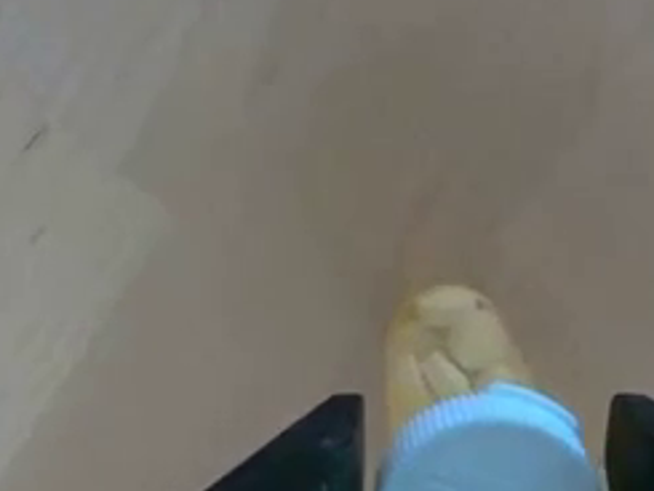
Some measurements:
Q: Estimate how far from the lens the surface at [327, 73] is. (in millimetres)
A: Approx. 150mm.
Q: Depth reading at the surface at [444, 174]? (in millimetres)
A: Approx. 154mm.
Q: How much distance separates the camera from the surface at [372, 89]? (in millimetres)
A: Approx. 151mm.
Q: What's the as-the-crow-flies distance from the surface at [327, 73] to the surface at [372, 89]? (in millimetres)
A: Approx. 8mm.
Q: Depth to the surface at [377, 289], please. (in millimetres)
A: Approx. 160mm.
